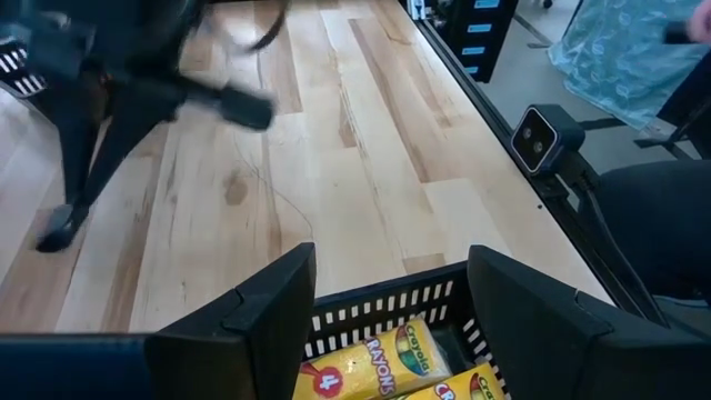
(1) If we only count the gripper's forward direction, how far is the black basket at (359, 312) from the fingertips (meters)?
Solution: 0.064 m
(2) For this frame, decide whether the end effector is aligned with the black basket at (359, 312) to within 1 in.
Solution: no
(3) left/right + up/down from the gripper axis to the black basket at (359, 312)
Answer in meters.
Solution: 0.010 m to the left / 0.066 m down
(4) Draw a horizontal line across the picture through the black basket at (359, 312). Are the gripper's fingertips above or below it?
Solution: above
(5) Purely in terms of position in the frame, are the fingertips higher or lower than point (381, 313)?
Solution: higher
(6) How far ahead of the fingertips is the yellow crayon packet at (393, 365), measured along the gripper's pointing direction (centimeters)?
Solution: 5.2 cm
